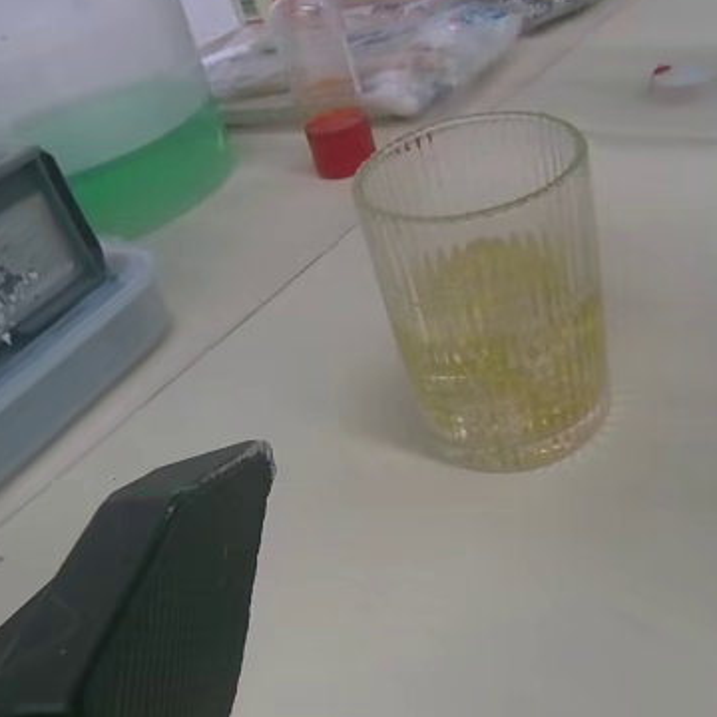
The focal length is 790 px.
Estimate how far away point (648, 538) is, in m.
0.23
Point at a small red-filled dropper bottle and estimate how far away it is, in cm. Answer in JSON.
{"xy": [309, 26], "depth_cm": 41.5}
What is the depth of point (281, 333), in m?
0.35
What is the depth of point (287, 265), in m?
0.40
